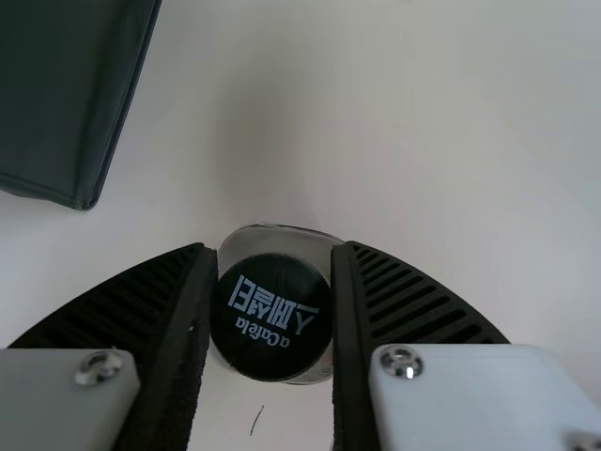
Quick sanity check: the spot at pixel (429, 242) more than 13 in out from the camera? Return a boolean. false
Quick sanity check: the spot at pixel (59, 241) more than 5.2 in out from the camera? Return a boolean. true
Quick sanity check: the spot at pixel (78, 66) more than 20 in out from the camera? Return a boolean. false
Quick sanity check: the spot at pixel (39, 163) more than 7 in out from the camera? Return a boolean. true
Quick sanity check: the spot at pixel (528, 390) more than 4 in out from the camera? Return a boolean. false
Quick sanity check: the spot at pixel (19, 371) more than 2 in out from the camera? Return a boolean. true
